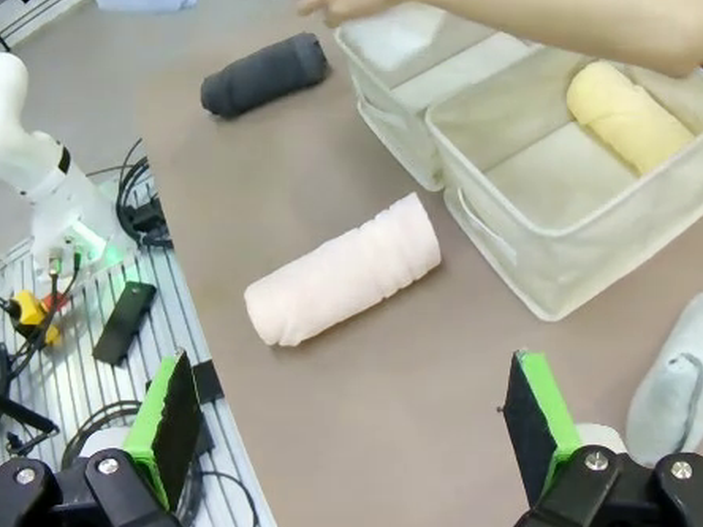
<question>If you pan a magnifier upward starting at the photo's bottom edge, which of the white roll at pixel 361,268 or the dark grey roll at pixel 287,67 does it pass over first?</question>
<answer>the white roll</answer>
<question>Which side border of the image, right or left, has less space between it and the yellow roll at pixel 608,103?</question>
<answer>right</answer>
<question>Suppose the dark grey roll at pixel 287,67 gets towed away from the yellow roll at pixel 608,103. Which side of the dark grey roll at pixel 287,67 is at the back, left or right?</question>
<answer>right</answer>
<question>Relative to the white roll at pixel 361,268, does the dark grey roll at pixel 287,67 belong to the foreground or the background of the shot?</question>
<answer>the background</answer>
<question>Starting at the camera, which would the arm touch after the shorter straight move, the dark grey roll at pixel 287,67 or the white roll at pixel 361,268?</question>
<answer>the white roll</answer>
